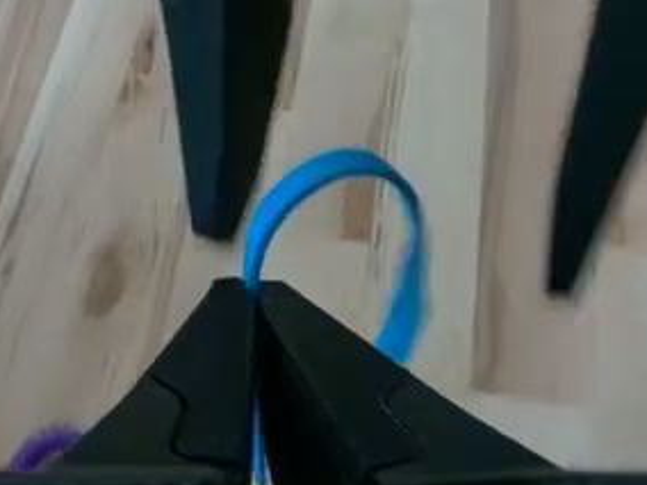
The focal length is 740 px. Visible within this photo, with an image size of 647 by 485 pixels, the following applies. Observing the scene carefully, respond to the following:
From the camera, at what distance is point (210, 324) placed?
0.291 feet

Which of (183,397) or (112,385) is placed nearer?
(183,397)

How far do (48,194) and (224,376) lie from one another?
297 mm

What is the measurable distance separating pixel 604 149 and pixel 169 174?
0.887ft

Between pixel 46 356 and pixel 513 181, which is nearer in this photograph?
pixel 46 356

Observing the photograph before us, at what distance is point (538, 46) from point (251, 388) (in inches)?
13.21

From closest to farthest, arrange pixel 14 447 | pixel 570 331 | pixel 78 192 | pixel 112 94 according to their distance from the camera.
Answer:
pixel 14 447 < pixel 570 331 < pixel 78 192 < pixel 112 94

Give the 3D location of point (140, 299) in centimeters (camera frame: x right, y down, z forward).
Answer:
(-8.1, 2.5, 32.0)

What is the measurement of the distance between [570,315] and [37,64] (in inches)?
11.20

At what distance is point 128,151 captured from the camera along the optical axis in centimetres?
35.2

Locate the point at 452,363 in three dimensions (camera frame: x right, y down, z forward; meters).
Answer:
(0.049, 0.047, 0.311)

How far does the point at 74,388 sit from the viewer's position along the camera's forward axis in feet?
0.996

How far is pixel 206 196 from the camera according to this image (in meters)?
0.113

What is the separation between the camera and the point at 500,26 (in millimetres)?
379

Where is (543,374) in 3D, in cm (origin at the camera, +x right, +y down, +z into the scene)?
(8.2, 5.0, 30.9)

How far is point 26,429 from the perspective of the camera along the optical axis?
29.6 centimetres

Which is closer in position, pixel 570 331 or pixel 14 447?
pixel 14 447

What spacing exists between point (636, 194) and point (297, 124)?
0.486 feet

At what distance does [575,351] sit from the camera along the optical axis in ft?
1.026

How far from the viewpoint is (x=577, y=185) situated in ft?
0.328

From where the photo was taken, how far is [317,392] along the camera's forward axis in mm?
73

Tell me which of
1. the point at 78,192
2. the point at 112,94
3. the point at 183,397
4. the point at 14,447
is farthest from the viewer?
the point at 112,94

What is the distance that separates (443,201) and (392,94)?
0.061 meters
